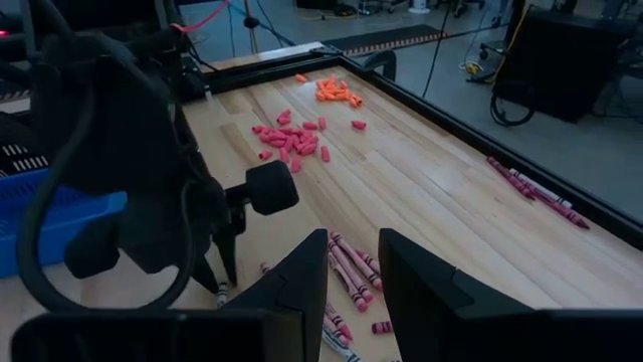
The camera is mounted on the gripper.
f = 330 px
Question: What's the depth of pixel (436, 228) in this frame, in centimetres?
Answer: The camera is 37.2cm from pixel (436, 228).

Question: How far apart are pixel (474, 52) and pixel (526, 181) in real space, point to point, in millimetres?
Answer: 3167mm or so.

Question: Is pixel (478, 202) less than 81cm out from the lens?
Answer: Yes

